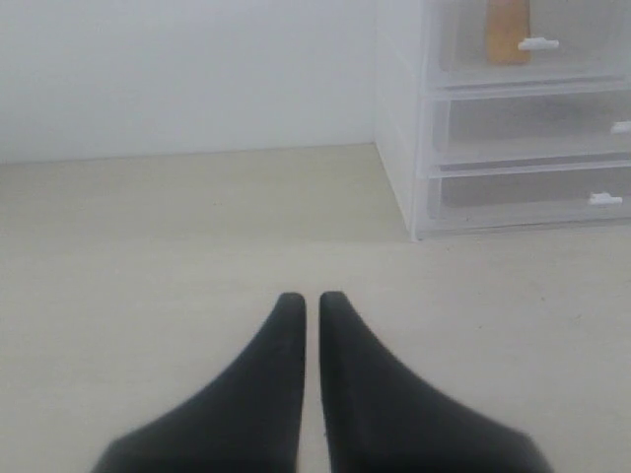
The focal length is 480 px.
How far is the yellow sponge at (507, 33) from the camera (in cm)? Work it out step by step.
True size ≈ 3.4 cm
Edge pixels: (486, 33), (529, 33)
Size in pixels = 529 − 486 = 43 px
Distance from the camera = focal length × true size / size in pixels = 480 × 3.4 / 43 = 38.0 cm
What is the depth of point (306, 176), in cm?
60.6
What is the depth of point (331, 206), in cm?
54.2
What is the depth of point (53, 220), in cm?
54.6
